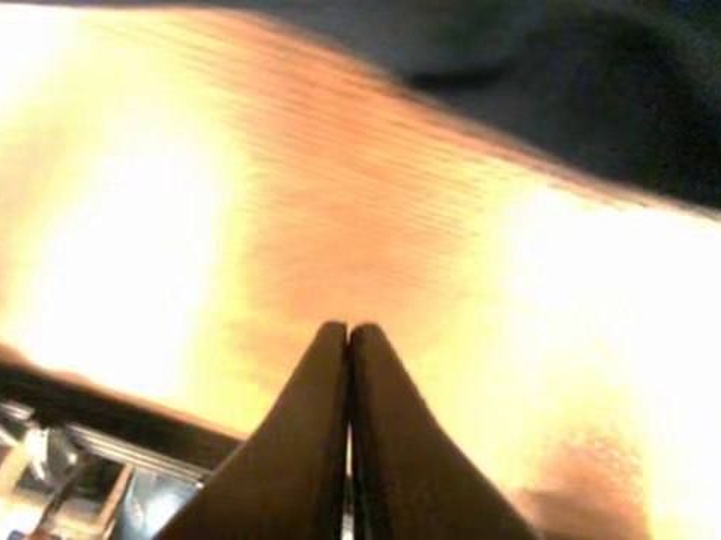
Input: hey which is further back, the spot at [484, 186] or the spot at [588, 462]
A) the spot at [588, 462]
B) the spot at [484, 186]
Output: A)
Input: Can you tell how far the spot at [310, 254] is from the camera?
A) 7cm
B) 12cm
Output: B)
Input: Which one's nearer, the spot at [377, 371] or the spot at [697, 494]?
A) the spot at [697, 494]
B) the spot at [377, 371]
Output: B)
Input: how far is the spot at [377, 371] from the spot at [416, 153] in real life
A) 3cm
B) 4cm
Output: B)
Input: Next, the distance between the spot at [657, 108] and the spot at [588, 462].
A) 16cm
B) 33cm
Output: A)
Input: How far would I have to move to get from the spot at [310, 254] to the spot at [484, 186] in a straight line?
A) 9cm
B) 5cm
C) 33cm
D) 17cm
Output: B)
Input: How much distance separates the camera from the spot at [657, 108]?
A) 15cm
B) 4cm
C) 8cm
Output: C)
